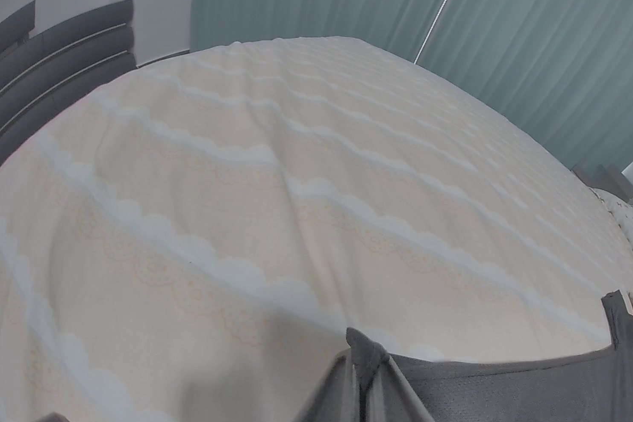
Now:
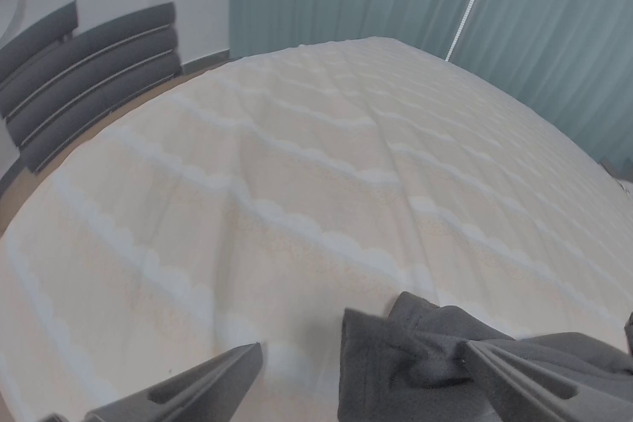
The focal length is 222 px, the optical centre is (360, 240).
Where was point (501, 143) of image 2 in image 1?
[477, 162]
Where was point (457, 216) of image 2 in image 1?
[398, 333]
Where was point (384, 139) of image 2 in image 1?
[287, 177]
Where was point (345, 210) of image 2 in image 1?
[171, 358]
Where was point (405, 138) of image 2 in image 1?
[327, 170]
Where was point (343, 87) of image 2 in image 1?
[258, 93]
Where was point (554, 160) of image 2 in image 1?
[536, 177]
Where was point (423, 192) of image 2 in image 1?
[335, 292]
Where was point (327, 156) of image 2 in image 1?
[172, 229]
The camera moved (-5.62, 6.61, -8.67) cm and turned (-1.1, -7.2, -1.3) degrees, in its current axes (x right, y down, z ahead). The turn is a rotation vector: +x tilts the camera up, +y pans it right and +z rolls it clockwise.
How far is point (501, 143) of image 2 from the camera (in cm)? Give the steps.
In image 1: (477, 162)
Lens distortion: too large to triangulate
Depth: about 34.0 cm
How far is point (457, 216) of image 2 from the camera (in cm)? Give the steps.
In image 1: (398, 333)
Lens distortion: small
Corrected for the turn = (398, 333) rotated by (1.1, 7.2, 1.3) degrees = (425, 332)
Parallax in y = 332 - 216 = 116 px
Pixels from centre = 332 - 240 = 92 px
Depth = (focal length * move down - pixels from centre * move ahead) / parallax = (222 * 6.61 - 92 * (-8.67)) / 116 = (1467.42 - (-797.64)) / 116 = 2265.06 / 116 = 19.5 cm
